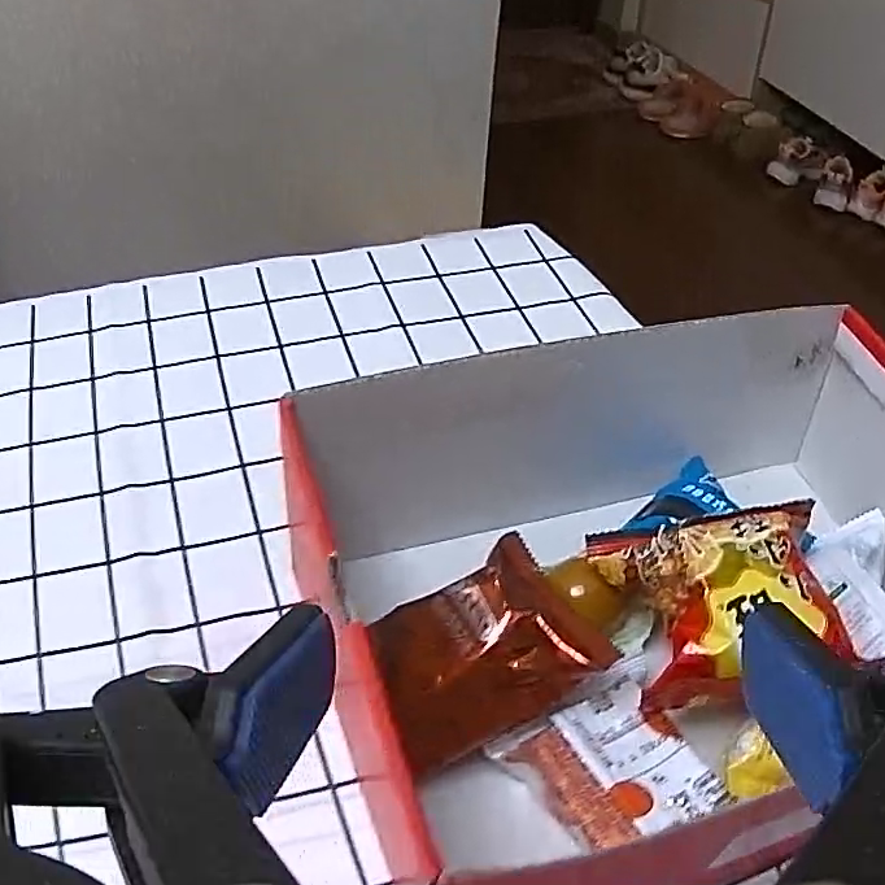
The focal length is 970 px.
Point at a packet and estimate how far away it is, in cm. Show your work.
Position in the image: (488, 653)
Opposite edges: (435, 594), (522, 723)
Apparent size = √((522 - 435)² + (723 - 594)²) = 156 px
Real size ≈ 5.8 cm
Depth = focal length · real size / apparent size = 970 · 5.8 / 156 = 36.1 cm
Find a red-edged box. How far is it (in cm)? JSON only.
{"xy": [409, 471], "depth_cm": 41.0}
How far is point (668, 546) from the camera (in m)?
0.374
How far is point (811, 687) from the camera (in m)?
0.110
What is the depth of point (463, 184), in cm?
142.8
